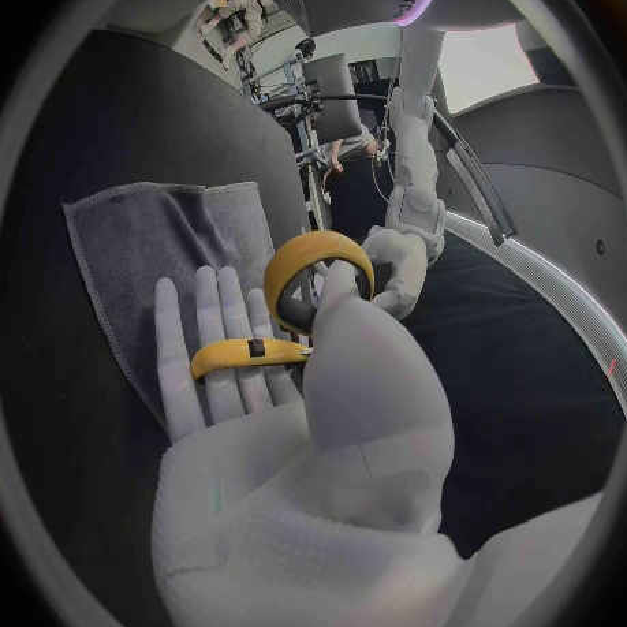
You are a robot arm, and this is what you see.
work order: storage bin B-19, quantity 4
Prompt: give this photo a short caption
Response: robot hand with yellow loops

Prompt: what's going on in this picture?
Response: a fisheye view shows a pale robot hand with yellow loop-shaped pieces around its fingers and thumb, above a dark surface with a grey cloth on it, with another robot arm and hand nearby.

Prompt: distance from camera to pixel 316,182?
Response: That's 1.436 metres.

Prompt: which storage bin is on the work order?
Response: the work order lists storage bin B-19.

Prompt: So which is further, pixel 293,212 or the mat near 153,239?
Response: Pixel 293,212 is further away.

